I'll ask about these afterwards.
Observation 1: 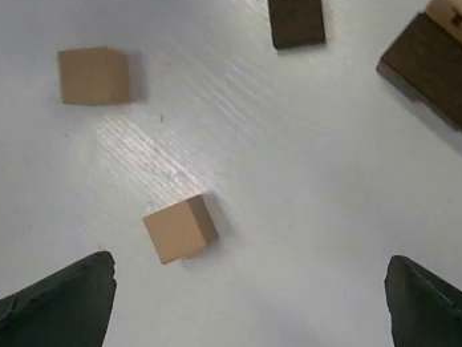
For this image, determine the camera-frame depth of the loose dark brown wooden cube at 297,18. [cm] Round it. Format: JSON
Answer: {"result_cm": 29}
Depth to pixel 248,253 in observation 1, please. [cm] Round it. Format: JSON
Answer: {"result_cm": 32}
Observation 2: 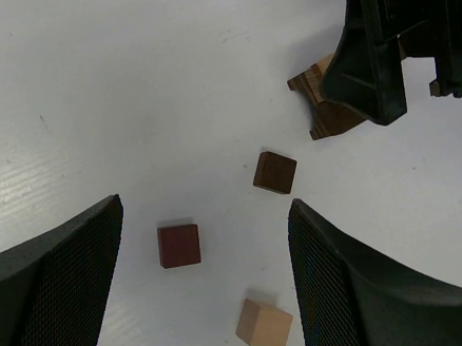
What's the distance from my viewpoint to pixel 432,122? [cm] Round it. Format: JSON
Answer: {"result_cm": 43}
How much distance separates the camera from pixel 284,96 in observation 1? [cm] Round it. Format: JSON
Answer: {"result_cm": 31}
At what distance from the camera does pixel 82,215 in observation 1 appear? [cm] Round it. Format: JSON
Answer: {"result_cm": 34}
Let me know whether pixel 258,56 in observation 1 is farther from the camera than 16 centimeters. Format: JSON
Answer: {"result": true}
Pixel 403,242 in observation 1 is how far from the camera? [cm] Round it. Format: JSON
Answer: {"result_cm": 30}
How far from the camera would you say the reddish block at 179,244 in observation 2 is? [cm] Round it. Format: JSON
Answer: {"result_cm": 31}
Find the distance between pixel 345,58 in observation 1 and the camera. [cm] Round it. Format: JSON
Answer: {"result_cm": 30}
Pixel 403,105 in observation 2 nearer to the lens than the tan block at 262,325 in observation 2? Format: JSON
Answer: {"result": true}
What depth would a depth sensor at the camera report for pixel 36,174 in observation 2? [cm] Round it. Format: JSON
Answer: {"result_cm": 29}
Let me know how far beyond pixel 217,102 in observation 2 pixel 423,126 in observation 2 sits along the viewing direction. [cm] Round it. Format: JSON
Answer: {"result_cm": 8}
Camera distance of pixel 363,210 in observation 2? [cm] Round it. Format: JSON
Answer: {"result_cm": 39}
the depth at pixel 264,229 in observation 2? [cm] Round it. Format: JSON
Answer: {"result_cm": 35}
